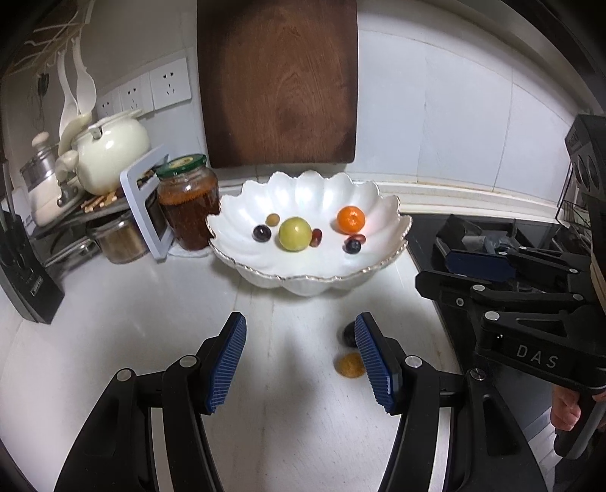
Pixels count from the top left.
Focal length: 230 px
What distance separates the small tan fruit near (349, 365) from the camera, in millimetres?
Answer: It's 196 mm away.
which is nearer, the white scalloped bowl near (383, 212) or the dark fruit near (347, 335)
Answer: Going with the dark fruit.
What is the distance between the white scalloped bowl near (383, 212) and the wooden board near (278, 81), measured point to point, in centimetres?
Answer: About 27.6 cm.
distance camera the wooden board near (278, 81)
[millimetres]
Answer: I'd say 299 mm.
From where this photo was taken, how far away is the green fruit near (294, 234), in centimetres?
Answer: I'd estimate 32.0 cm.
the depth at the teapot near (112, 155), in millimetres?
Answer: Close to 253 mm.
